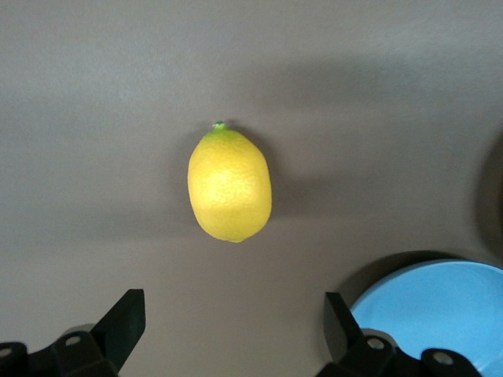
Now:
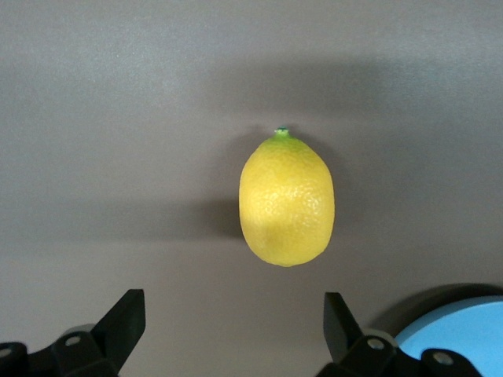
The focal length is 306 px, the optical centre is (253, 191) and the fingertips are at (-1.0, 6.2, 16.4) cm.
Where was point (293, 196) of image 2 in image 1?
[225, 177]
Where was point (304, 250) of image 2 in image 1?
[242, 224]
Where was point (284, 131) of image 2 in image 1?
[221, 125]
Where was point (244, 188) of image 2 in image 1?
[189, 176]
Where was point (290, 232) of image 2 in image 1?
[227, 208]
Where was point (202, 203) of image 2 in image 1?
[165, 194]
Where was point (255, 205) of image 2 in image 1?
[196, 188]
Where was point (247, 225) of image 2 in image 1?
[194, 206]
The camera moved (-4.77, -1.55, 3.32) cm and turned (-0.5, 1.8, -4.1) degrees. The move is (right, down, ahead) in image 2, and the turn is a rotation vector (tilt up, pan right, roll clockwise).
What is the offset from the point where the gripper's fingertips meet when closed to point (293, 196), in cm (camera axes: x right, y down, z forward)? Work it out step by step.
Match in image 1: (225, 177)
Lens distortion: small
Without the rotation = (225, 177) rotated by (0.5, -1.8, 4.1) degrees = (216, 172)
Parallax in x = 216 - 293 = -77 px
Pixels from centre = 216 - 253 = -37 px
Depth = (focal length × move right - pixels from centre × move ahead) / parallax = (306 × (-4.77) - (-37) × 3.32) / (-77) = (-1459.62 - (-122.84)) / (-77) = -1336.78 / (-77) = 17.4 cm
Right of the camera = (x - centre x) × depth / focal length = (293 - 253) × 17.4 / 306 = 2.3 cm
Down from the camera = (y - centre y) × depth / focal length = (196 - 191) × 17.4 / 306 = 0.3 cm
Offset = (right, down, depth) - fingertips = (2.3, 0.3, 17.4) - (-1.0, 6.2, 16.4) = (3.3, -5.9, 1.0) cm
If I closed now, would that point be between the fingertips? no
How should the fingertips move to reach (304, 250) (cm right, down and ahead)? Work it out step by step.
Match in image 1: (242, 224)
Lens distortion: small
Without the rotation = (242, 224) rotated by (0.5, -1.8, 4.1) degrees = (230, 220)
Parallax in x = 230 - 304 = -74 px
Pixels from centre = 230 - 253 = -23 px
Depth = (focal length × move right - pixels from centre × move ahead) / parallax = (306 × (-4.77) - (-23) × 3.32) / (-74) = (-1459.62 - (-76.36)) / (-74) = -1383.26 / (-74) = 18.7 cm
Right of the camera = (x - centre x) × depth / focal length = (304 - 253) × 18.7 / 306 = 3.1 cm
Down from the camera = (y - centre y) × depth / focal length = (250 - 191) × 18.7 / 306 = 3.6 cm
Offset = (right, down, depth) - fingertips = (3.1, 3.6, 18.7) - (-1.0, 6.2, 16.4) = (4.1, -2.6, 2.3) cm
If I closed now, would that point be between the fingertips? no
